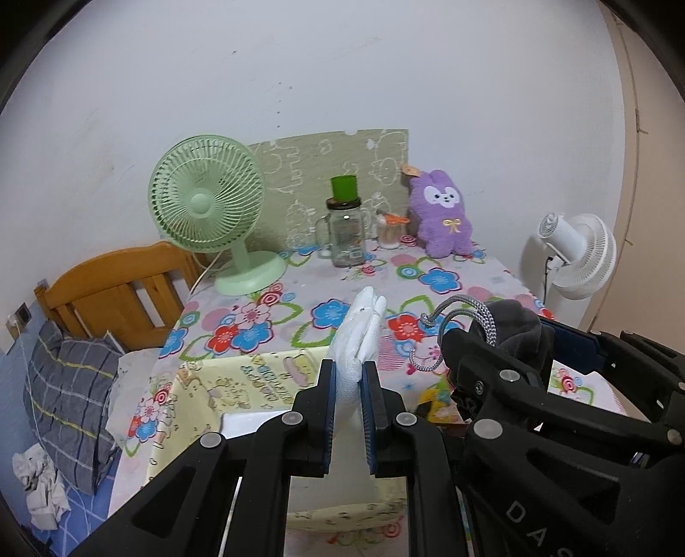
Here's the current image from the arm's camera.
Input: What distance separates the small jar located at (391, 234) from the camera? Report lengths in inches.
Output: 23.4
Input: please estimate depth for the point at (308, 265)
Report lengths in inches.
Output: 23.1
Input: Say whether the white cloth located at (359, 334) is located less than 8 inches from the camera that shot this. Answer yes or no.
Output: Yes.
Input: depth check: the green desk fan located at (209, 210) vs the point at (516, 375), which is farther
Output: green desk fan located at (209, 210)
Input: Range to the point at (143, 205)? Report lengths in inches.
Output: 20.5
Input: When you look at this picture and think about how far things are from the camera, which would you say is nearer, the point at (429, 402) or the point at (427, 299)?
Output: point at (429, 402)
Input: Please report the distance between the lens and the point at (191, 217). Report lengths in inches.
Output: 14.3
Input: Compute the depth of the point at (269, 465) in camera coordinates. Report lengths in inches.
Output: 2.2
